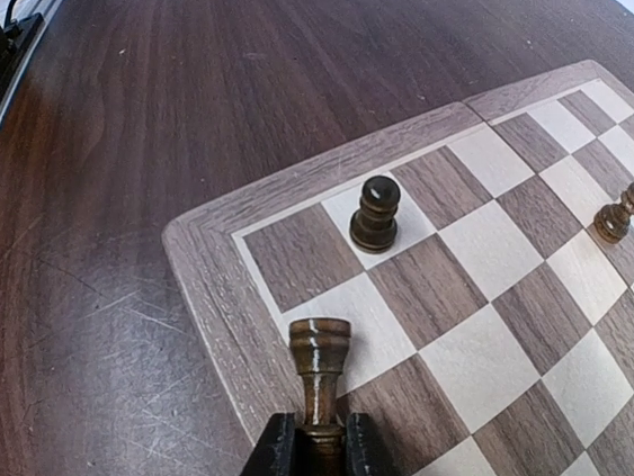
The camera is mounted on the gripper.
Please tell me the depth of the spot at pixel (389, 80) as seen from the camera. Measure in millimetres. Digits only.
211
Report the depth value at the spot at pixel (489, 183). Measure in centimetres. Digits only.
13.9
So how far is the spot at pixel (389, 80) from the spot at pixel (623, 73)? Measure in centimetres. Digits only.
23.2
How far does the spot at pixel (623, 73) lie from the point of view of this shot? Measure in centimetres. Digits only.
23.7
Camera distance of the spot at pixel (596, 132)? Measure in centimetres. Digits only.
15.8
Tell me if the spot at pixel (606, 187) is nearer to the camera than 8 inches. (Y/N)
Y
